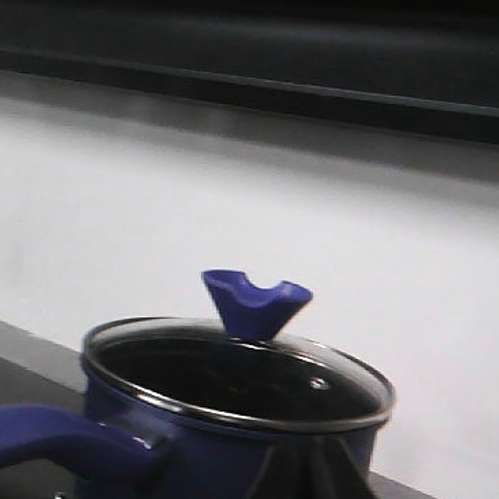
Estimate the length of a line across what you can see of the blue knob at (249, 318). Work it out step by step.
Physical span ≈ 3.3 cm
Edge pixels: (245, 341), (257, 285)
Span in pixels = √((257 - 245)² + (341 - 285)²) = 57 px
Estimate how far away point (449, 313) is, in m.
0.600
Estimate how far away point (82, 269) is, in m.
0.814
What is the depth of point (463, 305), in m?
0.594
